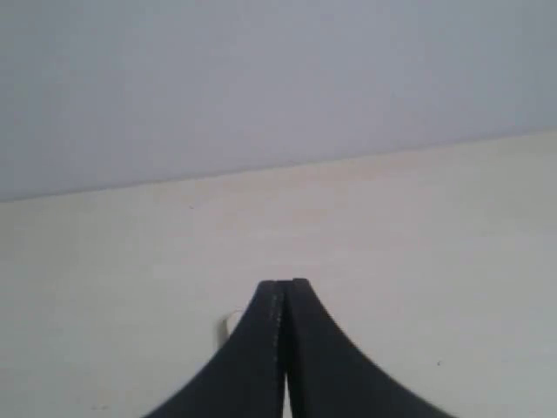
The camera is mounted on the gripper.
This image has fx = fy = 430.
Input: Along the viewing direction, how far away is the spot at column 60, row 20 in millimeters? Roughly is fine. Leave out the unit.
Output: 466
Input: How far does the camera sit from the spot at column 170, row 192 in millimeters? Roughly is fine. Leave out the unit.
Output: 605
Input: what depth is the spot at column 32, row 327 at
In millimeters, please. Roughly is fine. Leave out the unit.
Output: 466
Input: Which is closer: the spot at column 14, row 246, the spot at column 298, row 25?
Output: spot at column 298, row 25
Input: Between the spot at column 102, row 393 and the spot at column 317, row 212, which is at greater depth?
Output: spot at column 317, row 212
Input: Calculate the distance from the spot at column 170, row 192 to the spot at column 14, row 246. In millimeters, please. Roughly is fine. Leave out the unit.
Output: 210
